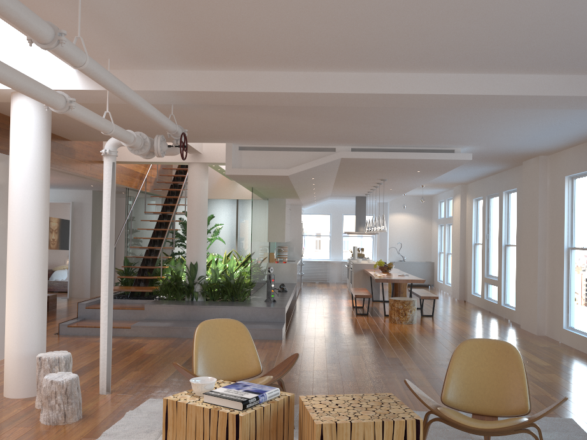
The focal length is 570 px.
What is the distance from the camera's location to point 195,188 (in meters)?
9.07

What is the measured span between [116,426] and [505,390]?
2758mm

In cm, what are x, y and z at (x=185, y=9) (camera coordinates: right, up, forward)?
(-66, 128, 349)

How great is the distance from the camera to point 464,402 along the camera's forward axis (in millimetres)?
3680

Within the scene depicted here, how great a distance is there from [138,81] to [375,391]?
3459 millimetres

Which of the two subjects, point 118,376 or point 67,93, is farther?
point 118,376

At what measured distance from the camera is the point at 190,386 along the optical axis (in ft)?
17.3

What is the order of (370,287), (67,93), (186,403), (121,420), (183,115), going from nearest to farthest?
(186,403), (121,420), (67,93), (183,115), (370,287)

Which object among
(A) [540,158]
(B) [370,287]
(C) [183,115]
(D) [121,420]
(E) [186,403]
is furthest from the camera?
(B) [370,287]

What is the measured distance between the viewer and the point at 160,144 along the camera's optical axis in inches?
209

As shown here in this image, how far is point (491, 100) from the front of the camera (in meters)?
4.84

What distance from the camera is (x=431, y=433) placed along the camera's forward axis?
407cm

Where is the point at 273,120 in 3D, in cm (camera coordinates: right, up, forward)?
(-22, 110, 631)

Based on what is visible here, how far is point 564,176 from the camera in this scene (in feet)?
25.8

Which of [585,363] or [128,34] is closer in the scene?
[128,34]

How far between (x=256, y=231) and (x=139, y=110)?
20.4 feet

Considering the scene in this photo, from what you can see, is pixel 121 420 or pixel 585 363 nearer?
pixel 121 420

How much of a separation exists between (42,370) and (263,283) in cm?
756

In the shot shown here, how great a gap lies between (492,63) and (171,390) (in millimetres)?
3916

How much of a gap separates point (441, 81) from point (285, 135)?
2889mm

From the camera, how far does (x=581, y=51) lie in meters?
4.05

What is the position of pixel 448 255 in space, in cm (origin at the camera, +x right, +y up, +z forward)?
(417, -96, 1512)

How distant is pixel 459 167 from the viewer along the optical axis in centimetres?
998
